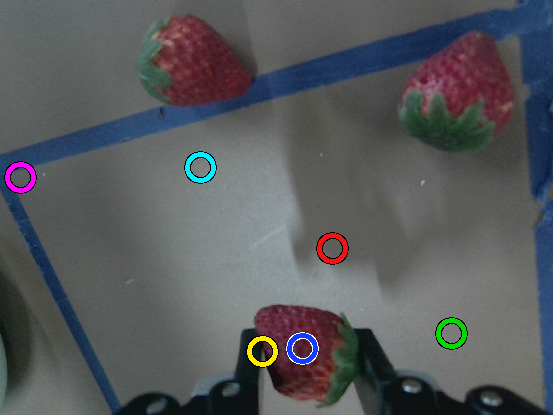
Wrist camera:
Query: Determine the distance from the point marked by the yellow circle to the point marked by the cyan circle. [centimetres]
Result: 8.0 cm
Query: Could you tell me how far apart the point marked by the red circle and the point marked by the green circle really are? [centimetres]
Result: 6.3 cm
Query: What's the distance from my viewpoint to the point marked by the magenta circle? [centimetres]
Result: 19.9 cm
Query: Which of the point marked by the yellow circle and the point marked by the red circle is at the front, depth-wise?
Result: the point marked by the yellow circle
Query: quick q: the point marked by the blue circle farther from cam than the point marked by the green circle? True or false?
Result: false
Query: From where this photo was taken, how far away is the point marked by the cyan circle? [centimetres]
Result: 17.2 cm
